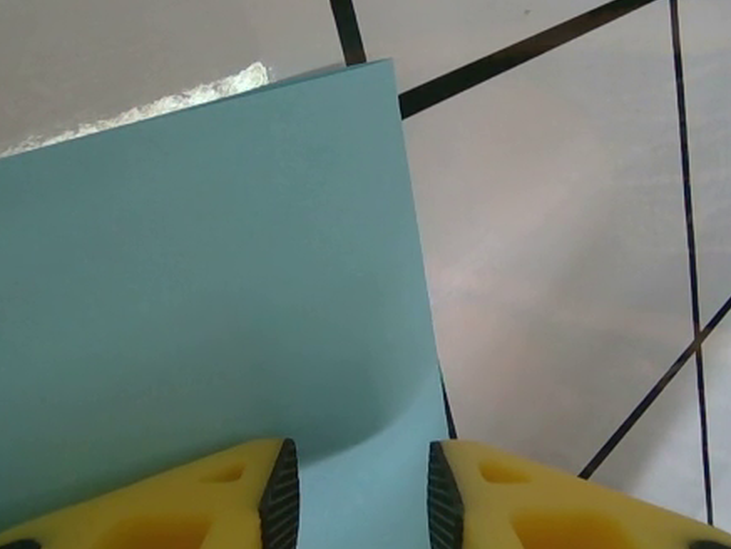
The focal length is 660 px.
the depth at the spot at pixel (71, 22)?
6.8 cm

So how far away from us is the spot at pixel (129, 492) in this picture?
7.5 cm

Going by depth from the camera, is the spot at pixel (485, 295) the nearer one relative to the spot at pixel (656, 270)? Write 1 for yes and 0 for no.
1

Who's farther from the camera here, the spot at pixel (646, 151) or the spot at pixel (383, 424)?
the spot at pixel (646, 151)

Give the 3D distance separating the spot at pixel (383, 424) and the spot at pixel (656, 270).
9.5 cm

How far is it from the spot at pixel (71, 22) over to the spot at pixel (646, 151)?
13.1 cm

